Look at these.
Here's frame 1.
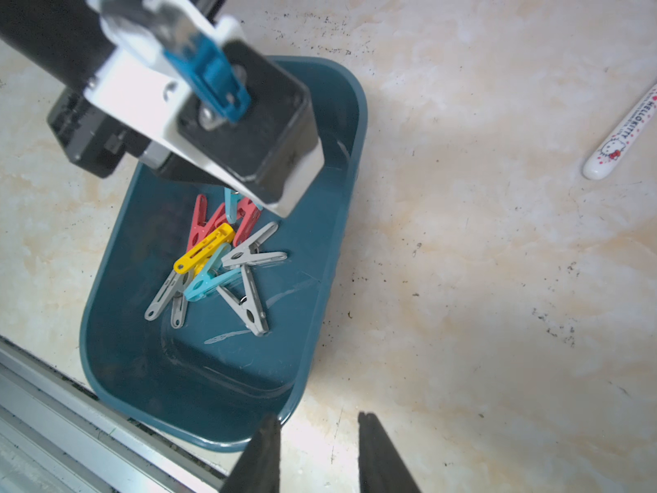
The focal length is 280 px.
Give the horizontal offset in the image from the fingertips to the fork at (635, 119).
0.212 metres right
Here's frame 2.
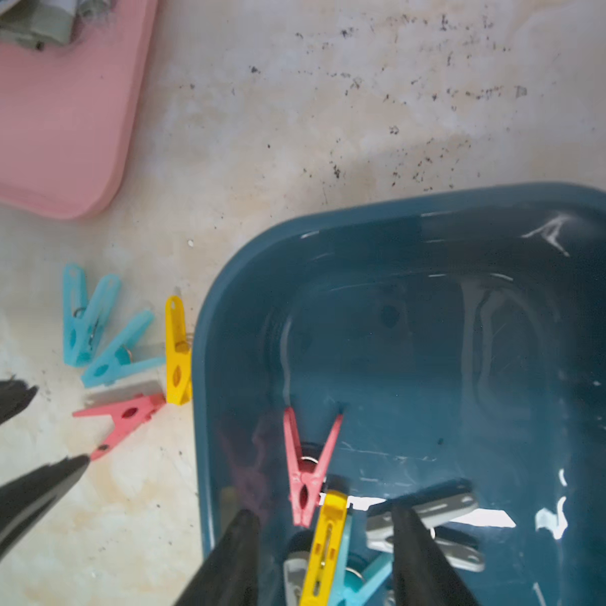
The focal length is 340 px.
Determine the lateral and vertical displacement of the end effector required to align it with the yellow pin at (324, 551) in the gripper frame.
0.003 metres left; 0.091 metres down
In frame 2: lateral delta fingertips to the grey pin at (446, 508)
0.057 metres right
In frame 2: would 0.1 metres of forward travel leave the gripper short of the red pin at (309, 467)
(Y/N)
N
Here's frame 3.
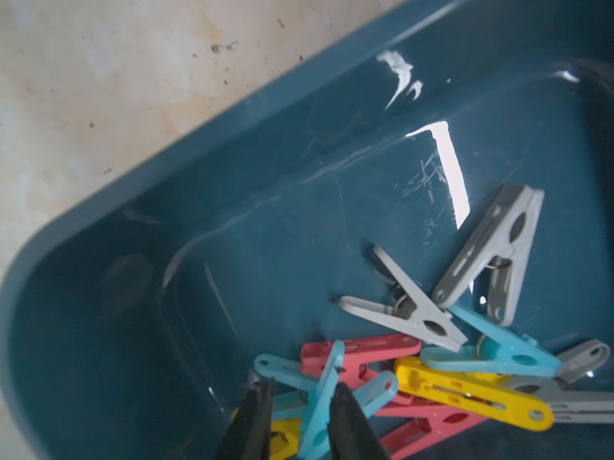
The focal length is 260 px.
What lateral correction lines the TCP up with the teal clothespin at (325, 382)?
0.014 metres right
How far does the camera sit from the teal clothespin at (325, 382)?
0.105 metres
